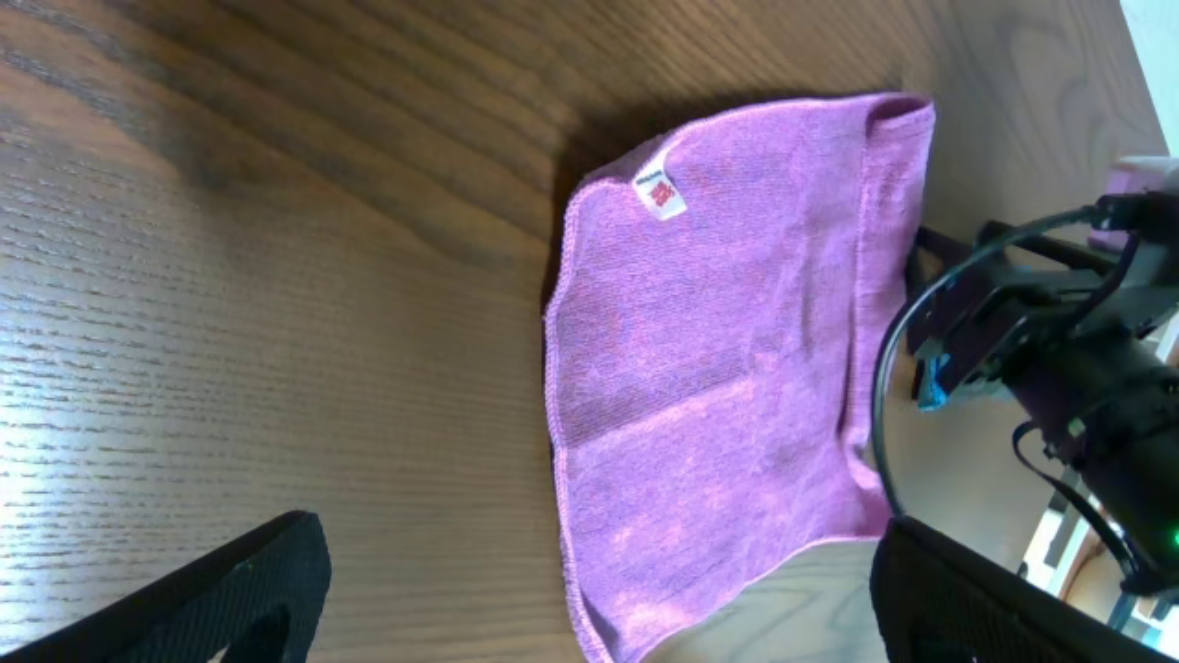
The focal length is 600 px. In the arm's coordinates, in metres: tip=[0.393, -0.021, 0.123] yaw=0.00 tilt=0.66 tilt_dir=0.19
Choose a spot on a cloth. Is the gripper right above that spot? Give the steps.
Cloth: pixel (723, 304)
Where the gripper would land: (344, 323)
Error right in the picture ≈ 0.177 m
Error up in the picture ≈ -0.023 m (measured in the arm's xy plane; from this camera angle, the point appears above the landing spot)
Picture right, in the arm's axes = (cos(yaw), sin(yaw)) = (cos(0.00), sin(0.00)) = (1.000, 0.000)
Picture up, in the arm's axes = (-sin(yaw), cos(yaw)) = (0.000, 1.000)
Move = error right · picture right + error up · picture up = 0.177 · (1.000, 0.000) + (-0.023) · (0.000, 1.000) = (0.177, -0.023) m
Target = tip + move = (0.393, -0.021) + (0.177, -0.023) = (0.570, -0.044) m
Length of the move = √(0.177² + (-0.023)²) = 0.178 m
Lined up (within 0.02 m)? 0.178 ≥ 0.02, so no
